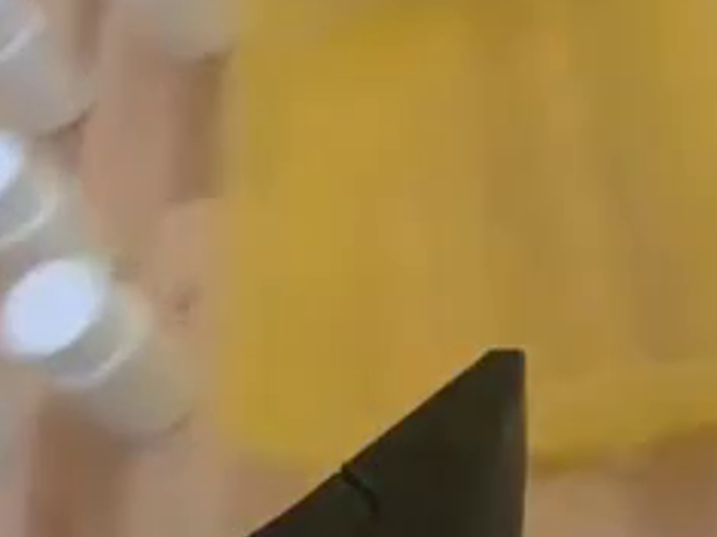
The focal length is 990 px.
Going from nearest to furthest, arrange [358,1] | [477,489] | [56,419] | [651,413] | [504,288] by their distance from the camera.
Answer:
[477,489] → [651,413] → [504,288] → [56,419] → [358,1]

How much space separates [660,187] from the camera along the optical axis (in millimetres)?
375

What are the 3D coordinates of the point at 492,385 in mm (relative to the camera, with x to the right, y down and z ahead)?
(13, 11, 94)

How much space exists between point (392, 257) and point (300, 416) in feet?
0.230

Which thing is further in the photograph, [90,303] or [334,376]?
[334,376]

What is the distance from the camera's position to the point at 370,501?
0.071 meters

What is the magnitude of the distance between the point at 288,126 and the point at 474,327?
0.421ft

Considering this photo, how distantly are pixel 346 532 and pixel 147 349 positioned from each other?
0.971ft

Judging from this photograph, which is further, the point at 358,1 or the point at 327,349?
the point at 358,1

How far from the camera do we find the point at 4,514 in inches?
15.28

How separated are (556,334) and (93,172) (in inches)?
8.86

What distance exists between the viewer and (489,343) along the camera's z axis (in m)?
0.363

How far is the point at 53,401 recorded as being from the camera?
40.8cm

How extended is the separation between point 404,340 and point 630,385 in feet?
0.285

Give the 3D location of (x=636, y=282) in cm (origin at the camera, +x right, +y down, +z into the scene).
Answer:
(10.3, 0.5, 35.8)

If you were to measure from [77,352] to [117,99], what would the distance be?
185mm

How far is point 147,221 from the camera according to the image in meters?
0.441

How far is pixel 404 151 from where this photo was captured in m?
0.422

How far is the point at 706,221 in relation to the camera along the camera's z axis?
36.2 cm

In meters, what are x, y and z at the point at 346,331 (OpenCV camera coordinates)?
(-0.003, 0.023, 0.384)

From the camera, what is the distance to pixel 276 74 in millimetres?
421

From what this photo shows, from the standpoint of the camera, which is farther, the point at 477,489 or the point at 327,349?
the point at 327,349

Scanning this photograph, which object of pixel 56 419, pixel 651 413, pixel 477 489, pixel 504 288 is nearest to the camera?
pixel 477 489
